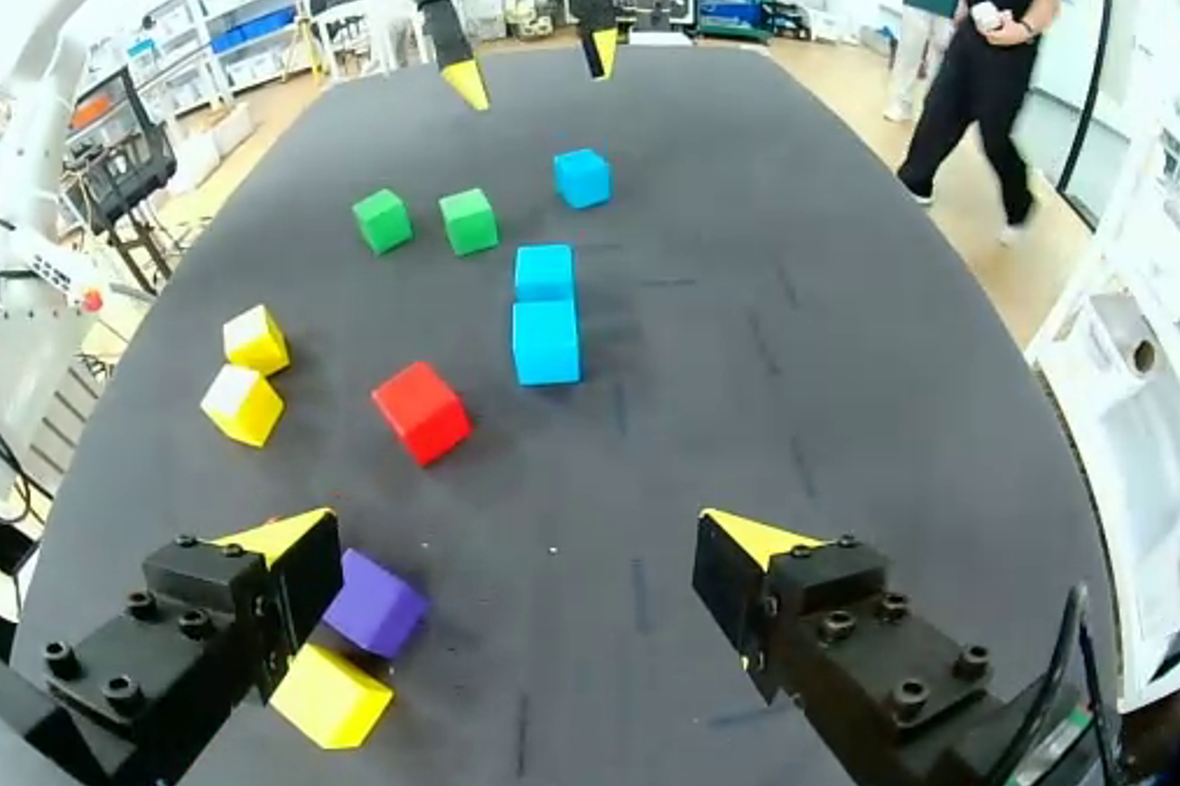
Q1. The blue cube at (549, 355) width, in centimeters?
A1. Approx. 2.9 centimeters.

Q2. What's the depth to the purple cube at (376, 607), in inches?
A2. Approx. 5.9 inches.

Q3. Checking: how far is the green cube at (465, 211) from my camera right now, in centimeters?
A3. Approx. 30.8 centimeters.

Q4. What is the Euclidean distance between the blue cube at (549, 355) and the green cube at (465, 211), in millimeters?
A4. Approx. 130 millimeters.

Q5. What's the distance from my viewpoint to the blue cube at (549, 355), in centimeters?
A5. Approx. 23.1 centimeters.

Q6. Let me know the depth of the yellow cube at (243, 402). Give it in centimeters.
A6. Approx. 22.0 centimeters.

